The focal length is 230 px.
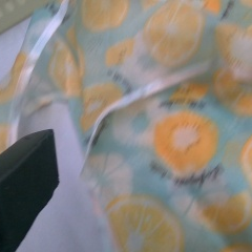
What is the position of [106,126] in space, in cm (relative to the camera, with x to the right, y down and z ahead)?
(-1.5, 0.0, 17.7)

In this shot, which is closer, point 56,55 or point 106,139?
point 106,139

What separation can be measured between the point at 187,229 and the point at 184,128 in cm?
6.8

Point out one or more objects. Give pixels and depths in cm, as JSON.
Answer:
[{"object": "cloth", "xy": [185, 138], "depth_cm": 16.3}]

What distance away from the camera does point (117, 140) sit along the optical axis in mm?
168

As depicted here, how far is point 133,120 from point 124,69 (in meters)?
0.051

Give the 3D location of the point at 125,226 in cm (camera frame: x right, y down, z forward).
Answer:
(0.0, 6.1, 14.0)

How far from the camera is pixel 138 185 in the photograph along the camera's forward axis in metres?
0.151

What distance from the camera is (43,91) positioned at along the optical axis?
20.8 centimetres

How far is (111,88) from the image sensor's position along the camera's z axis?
0.651 ft

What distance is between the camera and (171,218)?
0.135 m

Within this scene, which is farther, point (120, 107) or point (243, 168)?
point (120, 107)

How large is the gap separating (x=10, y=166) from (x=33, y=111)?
0.152 meters

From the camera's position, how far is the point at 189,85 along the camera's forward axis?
181 millimetres

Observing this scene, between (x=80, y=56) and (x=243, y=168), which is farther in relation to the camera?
(x=80, y=56)

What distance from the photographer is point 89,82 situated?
0.682ft

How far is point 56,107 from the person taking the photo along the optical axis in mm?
210

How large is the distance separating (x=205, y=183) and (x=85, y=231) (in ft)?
0.282
